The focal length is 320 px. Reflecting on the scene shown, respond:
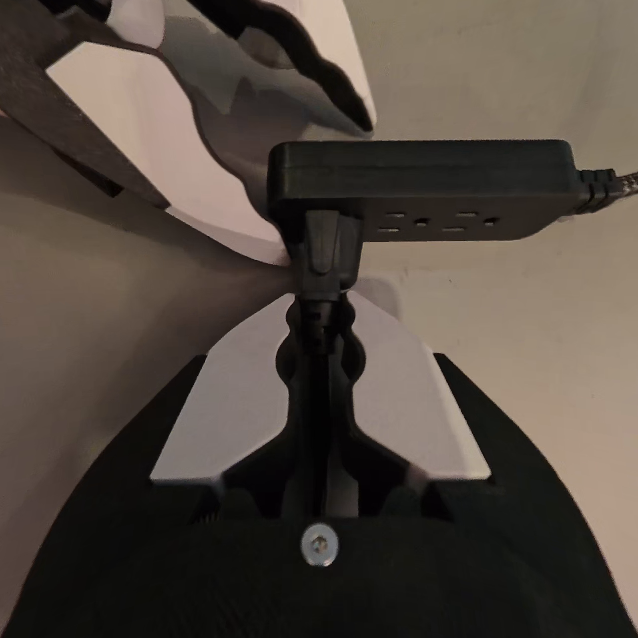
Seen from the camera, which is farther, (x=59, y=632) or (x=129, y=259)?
(x=129, y=259)

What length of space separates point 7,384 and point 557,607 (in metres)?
0.20

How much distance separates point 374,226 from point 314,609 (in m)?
0.12

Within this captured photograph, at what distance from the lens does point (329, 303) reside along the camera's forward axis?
0.405 ft

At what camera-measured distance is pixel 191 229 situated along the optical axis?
156mm

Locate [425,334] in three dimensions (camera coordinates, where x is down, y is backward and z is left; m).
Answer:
(0.007, -0.144, -0.048)

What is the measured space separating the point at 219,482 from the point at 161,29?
14.7 centimetres

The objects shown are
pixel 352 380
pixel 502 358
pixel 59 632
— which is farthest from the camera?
pixel 502 358

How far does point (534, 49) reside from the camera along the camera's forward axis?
17.2 cm

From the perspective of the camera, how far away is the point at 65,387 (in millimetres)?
143

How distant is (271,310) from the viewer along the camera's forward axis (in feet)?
0.39

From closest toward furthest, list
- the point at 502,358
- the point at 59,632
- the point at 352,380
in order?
the point at 59,632
the point at 352,380
the point at 502,358

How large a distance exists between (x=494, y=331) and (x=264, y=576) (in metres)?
0.13

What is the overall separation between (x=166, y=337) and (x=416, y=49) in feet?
0.65

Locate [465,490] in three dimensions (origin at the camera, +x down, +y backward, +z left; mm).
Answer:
(33, -61, -28)

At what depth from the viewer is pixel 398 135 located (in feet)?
0.54

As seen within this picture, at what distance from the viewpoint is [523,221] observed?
5.15 inches

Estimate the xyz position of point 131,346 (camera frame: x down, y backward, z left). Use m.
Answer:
(0.012, -0.146, 0.083)

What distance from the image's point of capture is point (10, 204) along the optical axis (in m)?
0.16

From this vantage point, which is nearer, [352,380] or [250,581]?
[250,581]

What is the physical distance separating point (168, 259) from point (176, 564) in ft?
0.44

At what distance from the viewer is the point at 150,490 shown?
6.2 cm

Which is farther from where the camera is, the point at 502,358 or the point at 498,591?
the point at 502,358
